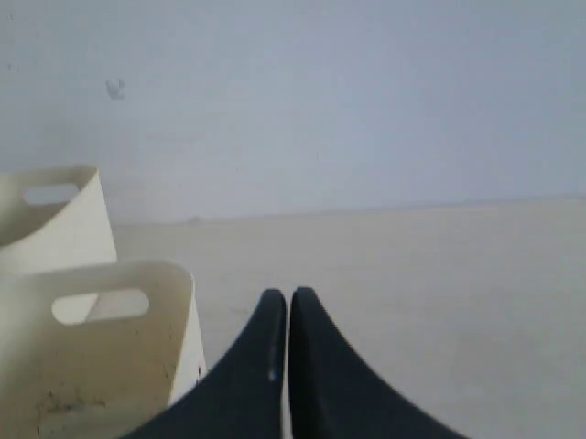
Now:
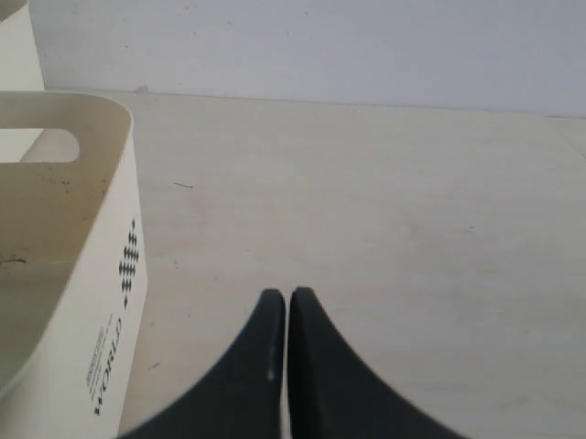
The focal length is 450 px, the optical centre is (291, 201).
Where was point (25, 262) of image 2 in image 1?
[104, 404]
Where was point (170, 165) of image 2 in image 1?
[224, 291]
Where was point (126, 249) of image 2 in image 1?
hidden
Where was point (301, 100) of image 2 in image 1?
[337, 209]
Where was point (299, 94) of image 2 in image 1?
[335, 204]
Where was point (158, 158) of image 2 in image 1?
[213, 286]
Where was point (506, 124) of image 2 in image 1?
[541, 208]
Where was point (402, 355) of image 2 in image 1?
out of view
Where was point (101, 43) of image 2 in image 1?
[157, 185]
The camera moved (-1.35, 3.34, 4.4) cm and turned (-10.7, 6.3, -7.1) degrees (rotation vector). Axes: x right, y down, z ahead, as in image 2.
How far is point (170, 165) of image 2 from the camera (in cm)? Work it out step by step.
Match in image 1: (224, 291)
Lens distortion: small
Without the rotation = (224, 291) rotated by (10.7, -6.3, 7.1) degrees = (168, 195)
Parallax in y = 195 - 165 = 30 px
Pixels from centre = 195 - 201 = -6 px
Depth = (focal length * move down - pixels from centre * move ahead) / parallax = (450 * 3.34 - (-6) * 4.4) / 30 = (1503 - (-26.4)) / 30 = 1529.4 / 30 = 51.0 cm
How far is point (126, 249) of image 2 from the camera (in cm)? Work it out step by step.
Match in image 1: hidden, so can't triangulate
Depth: about 26.1 cm
